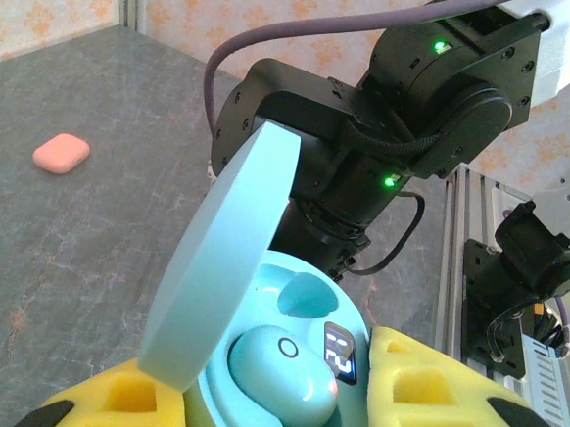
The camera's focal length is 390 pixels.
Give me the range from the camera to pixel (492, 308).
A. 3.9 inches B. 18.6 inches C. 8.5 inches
B
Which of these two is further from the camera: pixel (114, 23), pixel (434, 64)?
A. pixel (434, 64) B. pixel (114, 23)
B
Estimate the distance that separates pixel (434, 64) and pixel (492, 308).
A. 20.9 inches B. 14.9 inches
B
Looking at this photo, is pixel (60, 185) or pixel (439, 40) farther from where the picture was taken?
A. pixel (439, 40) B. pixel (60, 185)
B
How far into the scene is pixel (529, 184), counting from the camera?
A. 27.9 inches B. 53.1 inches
A
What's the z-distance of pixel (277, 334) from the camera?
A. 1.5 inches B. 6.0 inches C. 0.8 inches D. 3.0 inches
D
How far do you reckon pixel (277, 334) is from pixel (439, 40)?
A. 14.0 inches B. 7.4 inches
B
